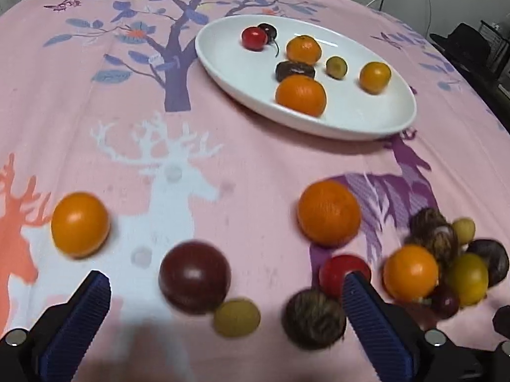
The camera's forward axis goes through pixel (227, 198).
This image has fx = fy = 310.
1. What is the position of the dark red plum expressed in the camera frame? Axes: x right, y up, z backward. Answer in centimeters.
[-1.4, -4.0, -14.2]
